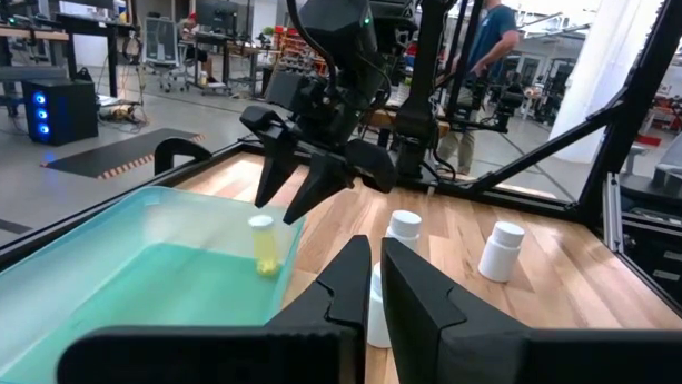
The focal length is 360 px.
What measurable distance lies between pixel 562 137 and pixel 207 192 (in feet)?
2.127

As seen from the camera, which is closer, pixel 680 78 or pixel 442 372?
pixel 442 372

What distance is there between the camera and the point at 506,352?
0.044 meters

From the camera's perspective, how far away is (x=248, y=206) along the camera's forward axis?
1.340 feet

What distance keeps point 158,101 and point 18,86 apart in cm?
173.0

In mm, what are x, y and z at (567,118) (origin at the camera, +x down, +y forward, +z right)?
(-765, 3694, 2362)

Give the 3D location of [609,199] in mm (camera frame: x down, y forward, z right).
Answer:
(14, 661, 502)

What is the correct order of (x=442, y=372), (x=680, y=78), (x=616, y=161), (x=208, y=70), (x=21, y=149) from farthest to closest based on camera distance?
(x=208, y=70), (x=680, y=78), (x=21, y=149), (x=616, y=161), (x=442, y=372)

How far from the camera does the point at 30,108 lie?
2901mm

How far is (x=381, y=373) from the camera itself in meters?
0.305

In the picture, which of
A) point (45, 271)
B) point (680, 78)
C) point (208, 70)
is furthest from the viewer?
point (208, 70)

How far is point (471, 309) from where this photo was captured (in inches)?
2.53

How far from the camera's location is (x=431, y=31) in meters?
0.614

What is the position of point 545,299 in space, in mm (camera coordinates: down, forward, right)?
(135, 443, 256)

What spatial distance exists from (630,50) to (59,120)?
16.660ft

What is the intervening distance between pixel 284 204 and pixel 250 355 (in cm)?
56.2

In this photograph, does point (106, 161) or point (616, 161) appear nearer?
point (616, 161)

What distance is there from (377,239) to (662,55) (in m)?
0.577

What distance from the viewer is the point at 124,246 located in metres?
0.384

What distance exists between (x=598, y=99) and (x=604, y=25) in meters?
0.699

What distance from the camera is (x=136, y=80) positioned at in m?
5.254

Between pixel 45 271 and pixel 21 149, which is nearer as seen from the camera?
pixel 45 271

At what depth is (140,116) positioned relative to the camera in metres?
4.144
